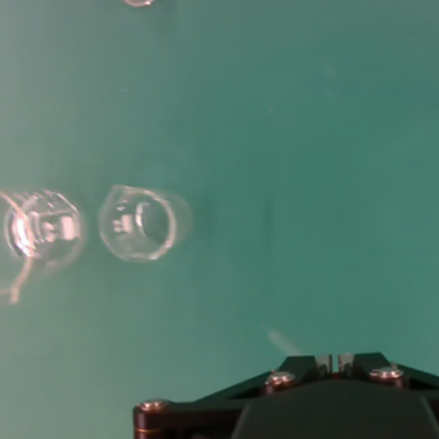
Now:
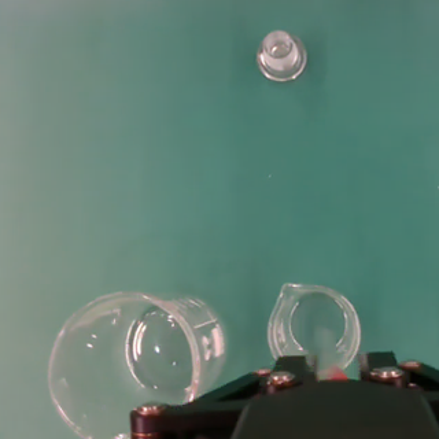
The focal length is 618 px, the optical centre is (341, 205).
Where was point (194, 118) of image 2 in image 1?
[59, 42]
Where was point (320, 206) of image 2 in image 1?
[176, 120]
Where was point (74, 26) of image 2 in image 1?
out of view
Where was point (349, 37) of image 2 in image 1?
out of view
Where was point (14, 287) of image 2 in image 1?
out of view
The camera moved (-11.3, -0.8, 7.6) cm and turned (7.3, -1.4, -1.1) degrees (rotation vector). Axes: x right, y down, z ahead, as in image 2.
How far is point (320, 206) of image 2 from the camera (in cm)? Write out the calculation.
Same point in image 1: (176, 120)
Lens distortion: small
Corrected for the turn = (176, 120) rotated by (-7.3, 1.4, 1.1) degrees = (194, 197)
Disparity in x = 194 − 320 = -126 px
Pixels from centre = 194 − 341 = -147 px
Depth = (focal length × move right − pixels from centre × move ahead) / disparity = (618 × (-11.3) − (-147) × 7.6) / (-126) = (-6983.4 − (-1117.2)) / (-126) = -5866.2 / (-126) = 46.6 cm
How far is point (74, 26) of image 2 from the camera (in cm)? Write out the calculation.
Same point in image 1: out of view, so can't triangulate
Depth ≈ 49.0 cm
